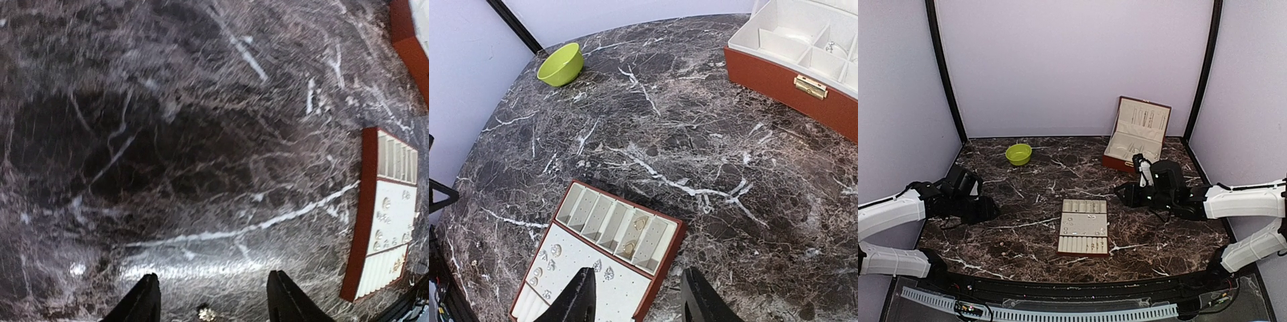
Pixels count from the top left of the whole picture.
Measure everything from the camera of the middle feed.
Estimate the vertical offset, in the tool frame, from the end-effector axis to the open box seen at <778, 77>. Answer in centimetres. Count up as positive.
8
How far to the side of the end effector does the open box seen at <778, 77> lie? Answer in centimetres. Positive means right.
16
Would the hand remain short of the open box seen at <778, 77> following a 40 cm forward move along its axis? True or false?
False
